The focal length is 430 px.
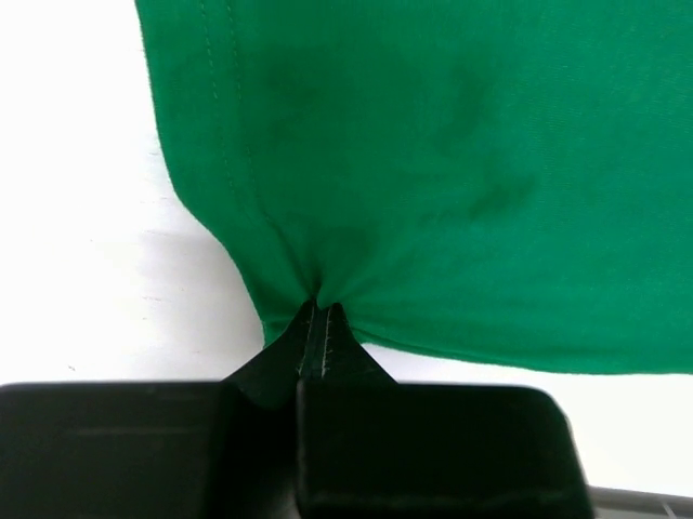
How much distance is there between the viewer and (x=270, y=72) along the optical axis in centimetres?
9.9

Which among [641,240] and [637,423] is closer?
[641,240]

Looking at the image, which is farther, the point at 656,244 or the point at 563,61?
the point at 656,244

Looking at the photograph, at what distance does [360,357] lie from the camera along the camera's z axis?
94mm

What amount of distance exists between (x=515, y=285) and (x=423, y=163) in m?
0.054

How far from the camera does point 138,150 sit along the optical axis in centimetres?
11.9

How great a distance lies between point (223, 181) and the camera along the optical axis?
11.8 centimetres

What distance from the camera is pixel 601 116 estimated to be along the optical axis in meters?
0.104

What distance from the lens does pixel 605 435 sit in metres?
0.201

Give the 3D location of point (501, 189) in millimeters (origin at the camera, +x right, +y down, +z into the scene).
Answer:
(45, -20, 117)

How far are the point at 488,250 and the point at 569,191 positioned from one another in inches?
1.07

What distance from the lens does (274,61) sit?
0.319 feet

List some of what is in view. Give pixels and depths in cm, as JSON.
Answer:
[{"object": "green cloth", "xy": [433, 162], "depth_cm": 11.3}]

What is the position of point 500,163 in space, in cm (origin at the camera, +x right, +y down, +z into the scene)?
(4.3, -2.6, 11.2)

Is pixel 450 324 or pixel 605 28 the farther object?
pixel 450 324

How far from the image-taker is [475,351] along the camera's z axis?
0.162 m

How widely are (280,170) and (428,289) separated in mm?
61

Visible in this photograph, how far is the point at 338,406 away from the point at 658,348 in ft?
0.553
